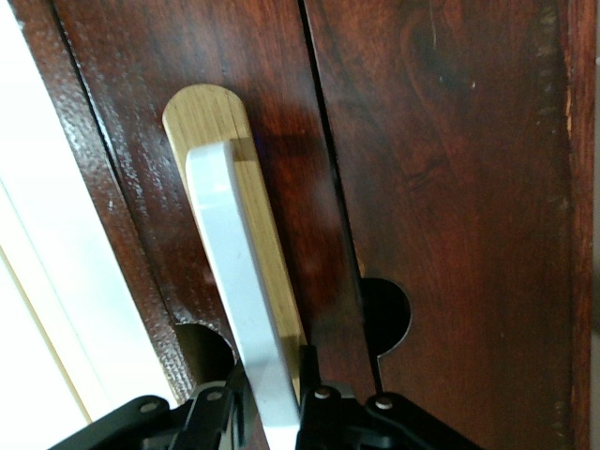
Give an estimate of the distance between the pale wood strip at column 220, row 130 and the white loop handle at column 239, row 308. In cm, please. 6.4 cm or so.
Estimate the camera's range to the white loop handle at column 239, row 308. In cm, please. Looks like 12.2 cm.
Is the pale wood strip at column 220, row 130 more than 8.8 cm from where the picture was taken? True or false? True
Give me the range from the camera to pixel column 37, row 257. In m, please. The camera is 0.145 m from pixel column 37, row 257.
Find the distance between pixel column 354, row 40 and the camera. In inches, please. I'd estimate 5.3 in.
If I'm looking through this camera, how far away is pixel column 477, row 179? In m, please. Its depth is about 0.154 m.
